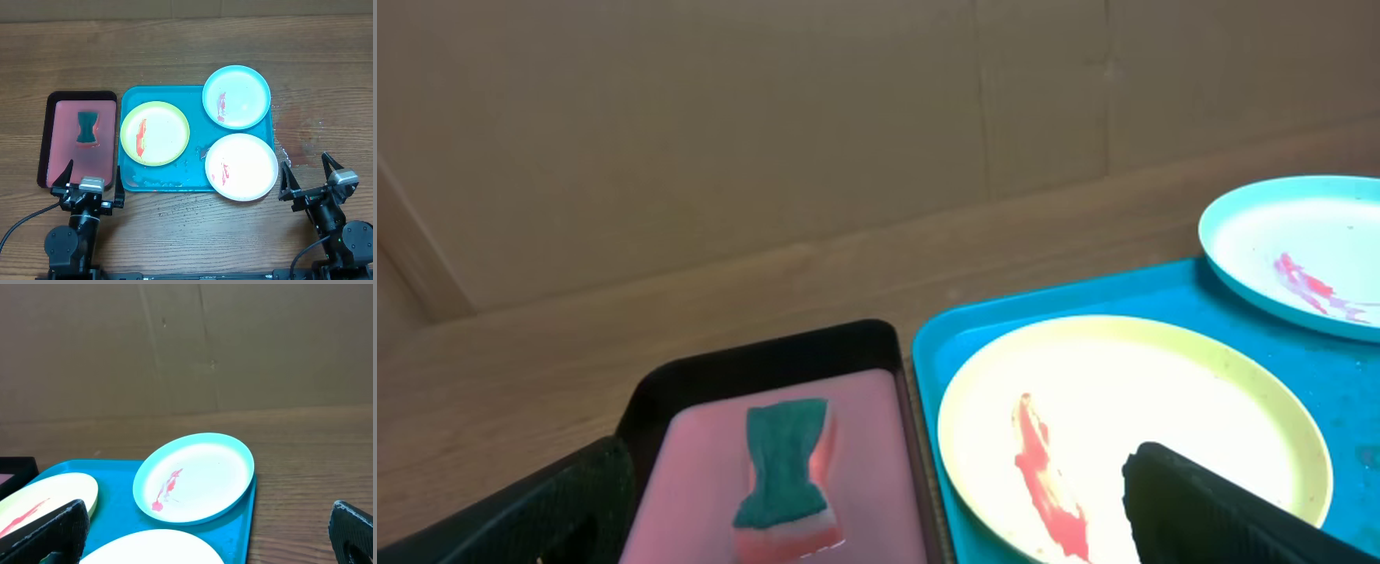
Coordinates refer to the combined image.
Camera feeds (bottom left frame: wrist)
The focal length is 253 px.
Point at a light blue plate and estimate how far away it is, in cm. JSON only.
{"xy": [203, 475], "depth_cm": 40.1}
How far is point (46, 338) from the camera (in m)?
0.696
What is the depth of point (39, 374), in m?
0.756
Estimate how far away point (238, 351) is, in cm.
58.3
